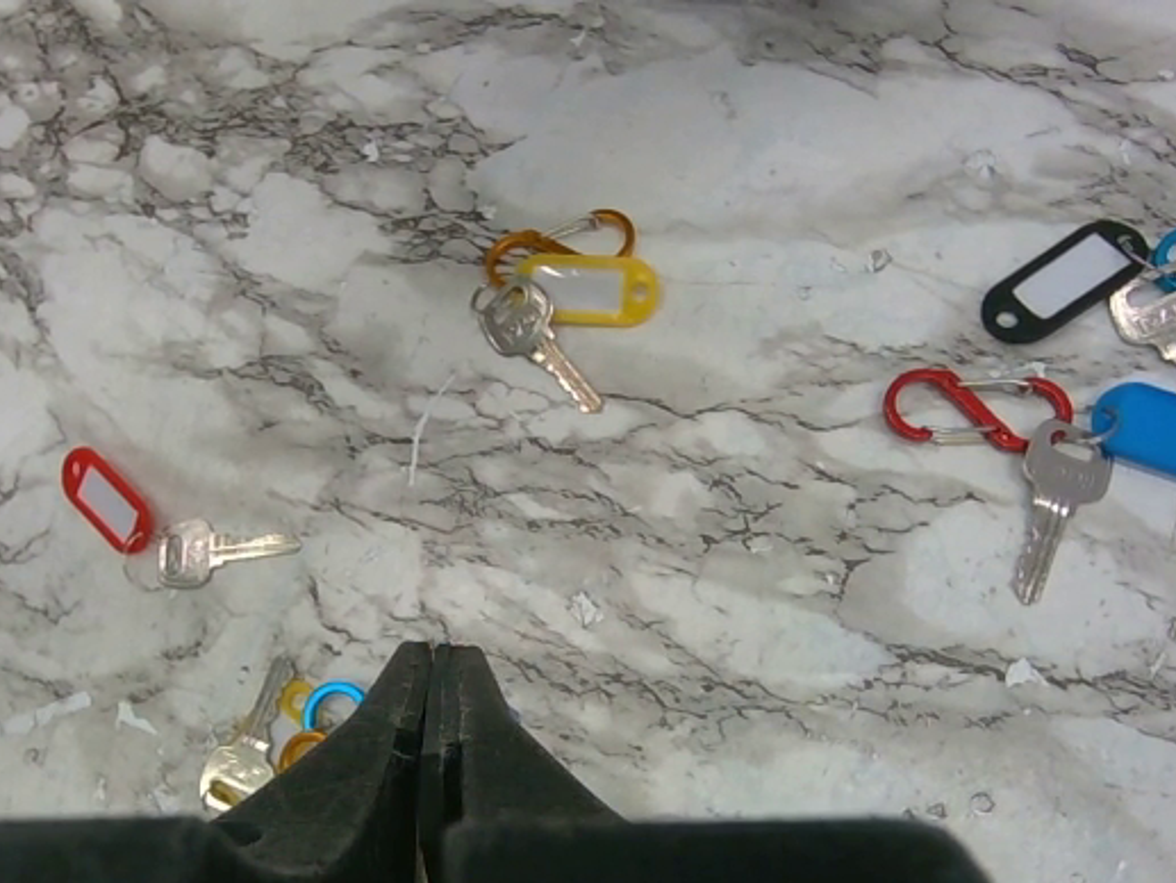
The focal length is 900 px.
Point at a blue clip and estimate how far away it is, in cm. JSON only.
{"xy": [324, 692], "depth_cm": 28.4}
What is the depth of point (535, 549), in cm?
28.6
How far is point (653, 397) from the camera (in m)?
0.289
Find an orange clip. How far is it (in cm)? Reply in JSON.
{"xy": [531, 240], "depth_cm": 30.9}
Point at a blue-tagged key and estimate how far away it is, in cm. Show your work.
Pixel: (1147, 426)
Endpoints: (1140, 465), (1162, 391)
Span in the image = √((1162 - 1140)² + (465 - 391)²) = 77 px
True span ≈ 2.2 cm
Depth = focal length × true span / span in the image = 900 × 2.2 / 77 = 25.7 cm
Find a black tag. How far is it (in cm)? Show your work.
Pixel: (1077, 274)
Endpoints: (989, 333), (1137, 232)
Span in the image = √((1137 - 989)² + (333 - 232)²) = 179 px
True span ≈ 5.1 cm
Depth = focal length × true span / span in the image = 900 × 5.1 / 179 = 25.6 cm
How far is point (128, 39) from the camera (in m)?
0.378
